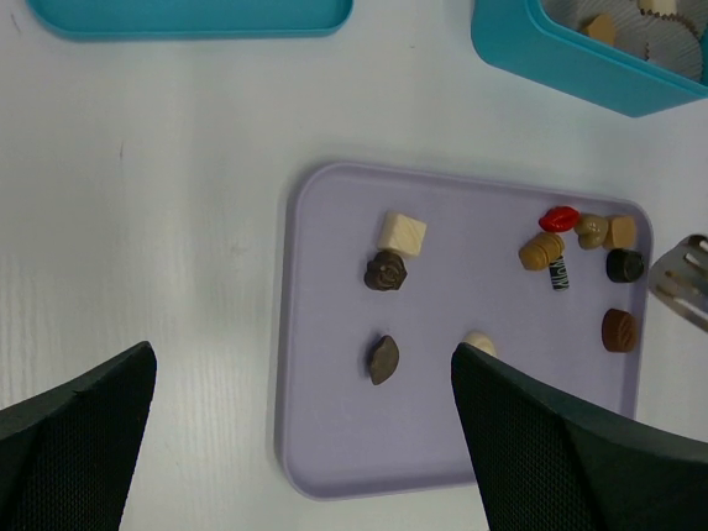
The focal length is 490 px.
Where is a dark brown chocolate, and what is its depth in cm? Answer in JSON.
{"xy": [384, 274], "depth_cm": 31.1}
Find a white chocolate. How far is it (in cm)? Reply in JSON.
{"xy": [402, 234], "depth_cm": 31.6}
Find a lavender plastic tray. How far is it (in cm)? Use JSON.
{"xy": [355, 439], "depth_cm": 33.1}
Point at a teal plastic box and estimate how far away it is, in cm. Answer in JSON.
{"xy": [517, 37], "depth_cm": 31.1}
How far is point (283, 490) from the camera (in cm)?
31.9
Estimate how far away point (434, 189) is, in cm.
33.7
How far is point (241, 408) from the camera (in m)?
0.306
